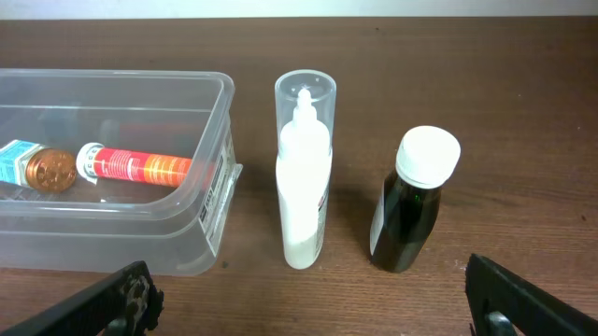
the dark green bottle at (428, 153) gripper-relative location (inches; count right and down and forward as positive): 3, -1, 3
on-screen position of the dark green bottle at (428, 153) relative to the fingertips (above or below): above
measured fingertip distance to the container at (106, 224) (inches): 5
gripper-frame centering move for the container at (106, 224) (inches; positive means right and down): -4, 1
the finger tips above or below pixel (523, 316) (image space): above
